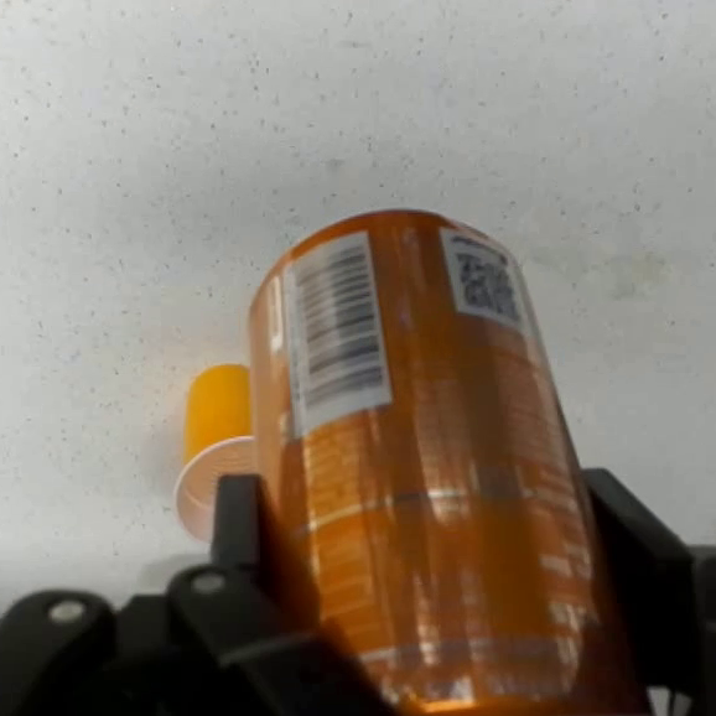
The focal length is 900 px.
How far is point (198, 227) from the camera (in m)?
0.58
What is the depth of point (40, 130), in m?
0.54
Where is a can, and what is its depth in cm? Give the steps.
Location: (408, 385)
Edges: (270, 527), (571, 444)
Span in pixels = sqrt((571 - 270)^2 + (527 - 444)^2) = 312 px
Real span ≈ 5.0 cm
Depth = focal length * real span / span in pixels = 900 * 5.0 / 312 = 14.4 cm
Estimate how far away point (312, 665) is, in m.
0.10
